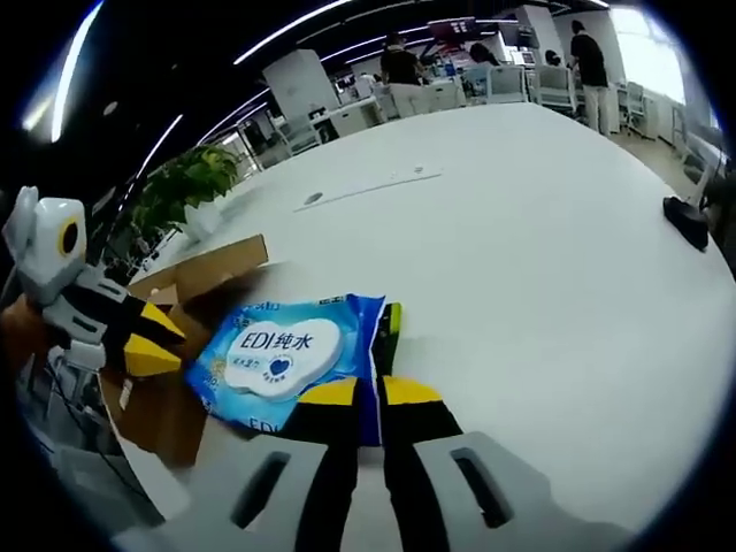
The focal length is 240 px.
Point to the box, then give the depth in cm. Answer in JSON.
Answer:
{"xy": [196, 276], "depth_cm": 20.0}

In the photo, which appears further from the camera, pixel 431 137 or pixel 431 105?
pixel 431 105

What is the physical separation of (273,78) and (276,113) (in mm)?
920

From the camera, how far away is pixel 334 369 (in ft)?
0.465

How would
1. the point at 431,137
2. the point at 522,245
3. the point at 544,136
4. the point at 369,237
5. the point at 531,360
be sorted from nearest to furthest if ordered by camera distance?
1. the point at 531,360
2. the point at 522,245
3. the point at 369,237
4. the point at 544,136
5. the point at 431,137

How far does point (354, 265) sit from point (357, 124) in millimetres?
3013

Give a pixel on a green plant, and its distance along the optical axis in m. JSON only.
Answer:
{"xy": [190, 184], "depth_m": 0.517}

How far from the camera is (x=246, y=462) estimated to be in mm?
44

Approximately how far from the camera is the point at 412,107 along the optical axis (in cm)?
214.1

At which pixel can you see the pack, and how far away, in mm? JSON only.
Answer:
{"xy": [276, 357], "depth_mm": 157}

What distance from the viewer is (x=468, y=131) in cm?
47.2

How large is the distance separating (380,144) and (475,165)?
1.115 feet

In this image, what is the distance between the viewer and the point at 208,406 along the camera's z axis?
0.143 meters

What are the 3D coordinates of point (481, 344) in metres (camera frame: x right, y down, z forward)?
(0.080, 0.052, 0.155)

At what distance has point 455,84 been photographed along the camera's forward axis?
6.490 feet

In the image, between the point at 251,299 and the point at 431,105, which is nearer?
the point at 251,299

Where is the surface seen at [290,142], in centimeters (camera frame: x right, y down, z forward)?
(-109.6, -180.4, 290.8)

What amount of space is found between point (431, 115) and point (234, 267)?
2.601ft

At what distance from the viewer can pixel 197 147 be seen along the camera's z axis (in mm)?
520

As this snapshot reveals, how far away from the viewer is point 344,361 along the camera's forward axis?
0.145 meters
